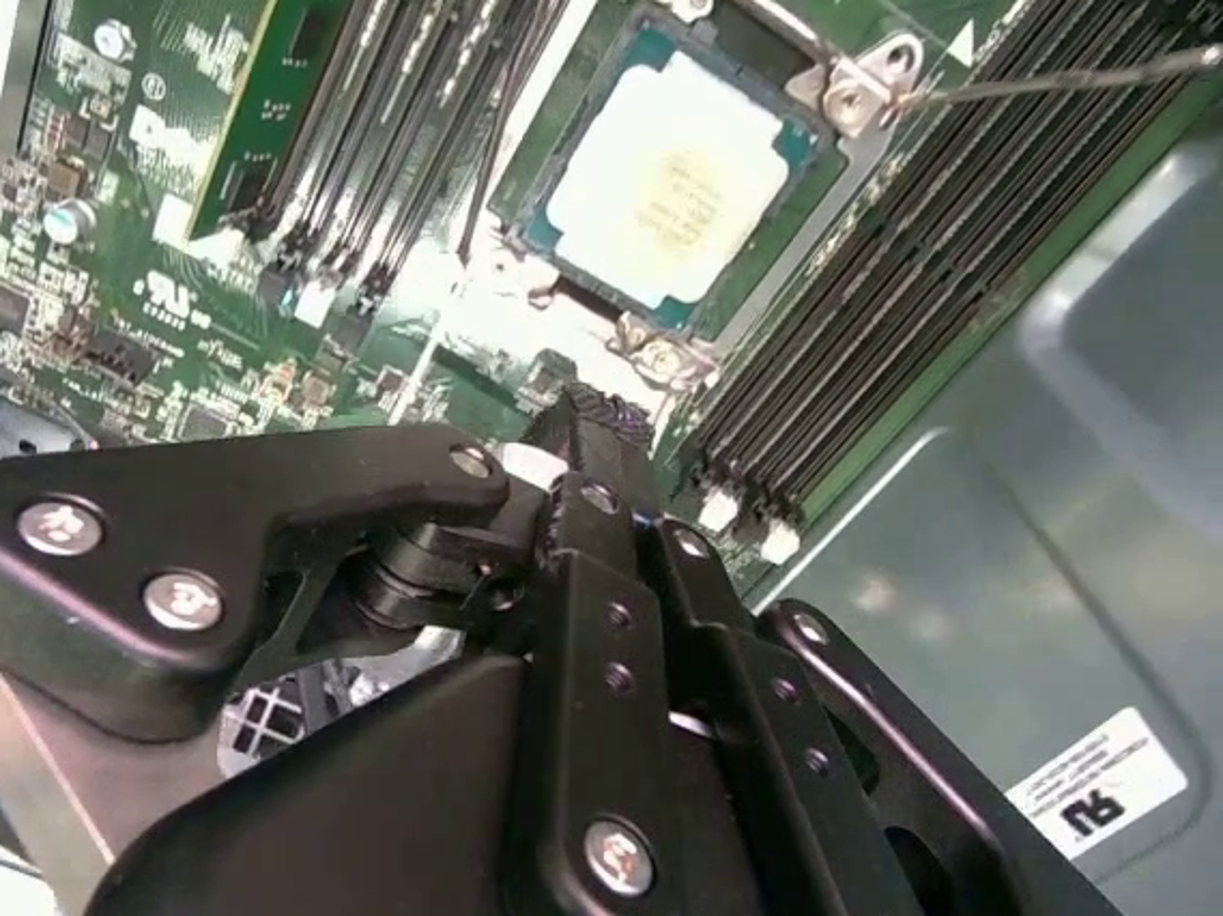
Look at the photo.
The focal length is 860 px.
1. Determine whether the metal cpu cover at 680,160 is wider than 6.2 centimetres.
No.
2. depth check: the metal cpu cover at 680,160 vs the motherboard at 231,274, which is farther
Of the metal cpu cover at 680,160 and the motherboard at 231,274, the more remote from the camera is the motherboard.
3. How distant is the metal cpu cover at 680,160 from the motherboard at 231,274?
The distance from the motherboard at 231,274 to the metal cpu cover at 680,160 is 11.3 centimetres.
